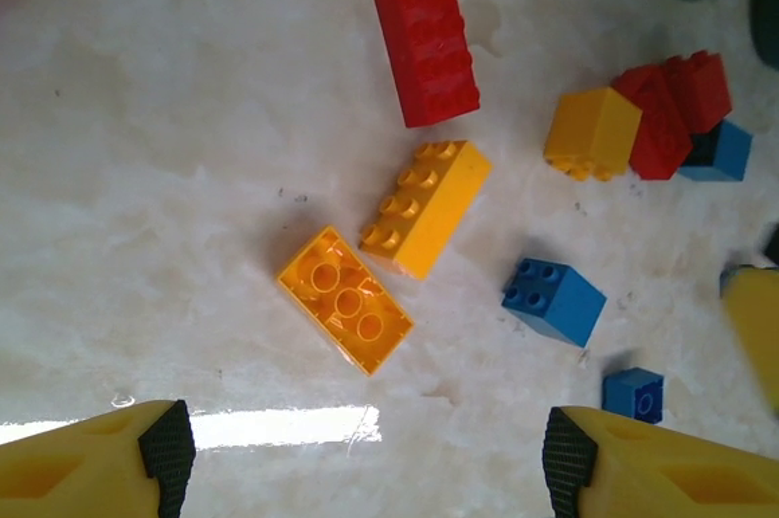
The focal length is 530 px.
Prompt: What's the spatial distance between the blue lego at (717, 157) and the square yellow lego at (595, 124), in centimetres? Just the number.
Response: 11.5

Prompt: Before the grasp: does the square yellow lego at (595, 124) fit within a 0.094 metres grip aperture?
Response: Yes

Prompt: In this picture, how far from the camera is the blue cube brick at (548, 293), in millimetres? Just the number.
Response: 273

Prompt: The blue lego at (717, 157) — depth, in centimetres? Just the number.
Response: 32.8

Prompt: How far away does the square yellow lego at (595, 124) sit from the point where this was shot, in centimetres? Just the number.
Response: 27.5

